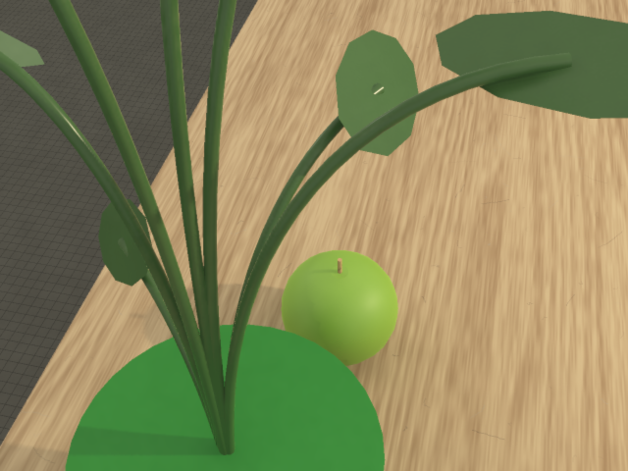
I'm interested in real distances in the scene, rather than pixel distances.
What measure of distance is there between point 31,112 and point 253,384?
1.841 m

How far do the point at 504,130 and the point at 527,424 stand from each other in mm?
268

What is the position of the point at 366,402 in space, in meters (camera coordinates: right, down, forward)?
(0.021, 0.068, 0.305)

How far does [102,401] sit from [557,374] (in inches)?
10.55

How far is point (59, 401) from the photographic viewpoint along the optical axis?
437 millimetres

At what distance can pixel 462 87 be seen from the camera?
17.8 cm

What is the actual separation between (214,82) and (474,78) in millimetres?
62

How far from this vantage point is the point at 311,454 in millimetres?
290

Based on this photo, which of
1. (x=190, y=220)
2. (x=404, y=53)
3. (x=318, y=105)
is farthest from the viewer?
(x=318, y=105)

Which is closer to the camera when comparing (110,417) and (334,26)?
(110,417)

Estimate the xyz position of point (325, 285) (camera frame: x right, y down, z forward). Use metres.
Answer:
(0.006, 0.027, 0.414)

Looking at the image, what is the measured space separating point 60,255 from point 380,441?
4.687 ft

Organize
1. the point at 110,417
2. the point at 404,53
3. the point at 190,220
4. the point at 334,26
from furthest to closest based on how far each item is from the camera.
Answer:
the point at 334,26 → the point at 110,417 → the point at 404,53 → the point at 190,220

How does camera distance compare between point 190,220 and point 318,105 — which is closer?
point 190,220

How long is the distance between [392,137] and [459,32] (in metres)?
0.050

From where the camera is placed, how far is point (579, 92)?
171mm

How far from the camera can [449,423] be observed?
422 millimetres

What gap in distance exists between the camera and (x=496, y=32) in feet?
0.623

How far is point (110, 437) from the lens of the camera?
0.973ft

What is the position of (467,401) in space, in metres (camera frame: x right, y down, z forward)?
(0.088, 0.096, 0.432)

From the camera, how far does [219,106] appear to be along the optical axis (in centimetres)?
18.3

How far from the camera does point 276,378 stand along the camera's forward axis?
1.032 feet
